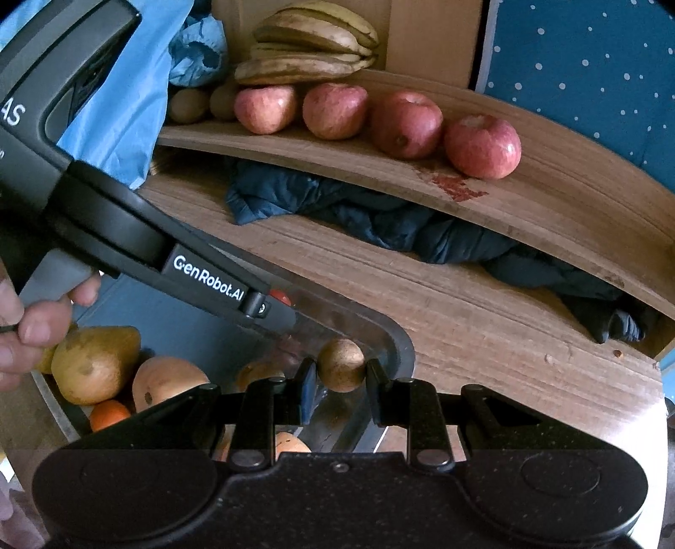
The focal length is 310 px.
Q: How much deeper does the point at (352, 30) sit in the image than the point at (79, 388)? Use centimeters. Answer in JSON.
A: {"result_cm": 9.3}
Q: Depth check: is the point at (495, 440) in front of the point at (358, 169) from the camera's point of view? Answer in JSON.
A: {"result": true}
Q: What's the depth of the point at (429, 251) in this frame? Use centimeters. Answer in JSON.
A: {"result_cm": 26.9}
Q: What's the 3D distance the point at (495, 440) to the point at (358, 169)? Use centimeters. Answer in JSON.
A: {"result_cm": 23.6}
